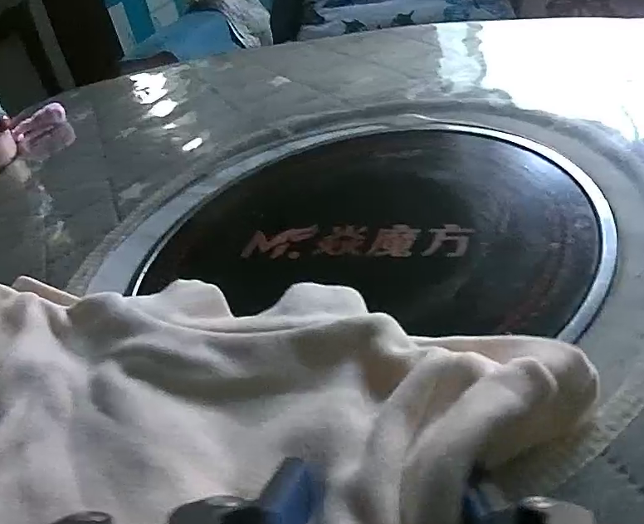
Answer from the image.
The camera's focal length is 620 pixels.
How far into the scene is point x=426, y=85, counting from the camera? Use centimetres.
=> Approx. 42.7cm.
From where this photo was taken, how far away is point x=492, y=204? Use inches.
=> Approx. 11.4in.
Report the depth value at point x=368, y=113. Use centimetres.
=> Approx. 41.2cm.
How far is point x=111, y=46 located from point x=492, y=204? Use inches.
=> Approx. 112.9in.
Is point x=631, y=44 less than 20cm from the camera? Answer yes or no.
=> No.
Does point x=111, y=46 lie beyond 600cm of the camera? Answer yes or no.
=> No.
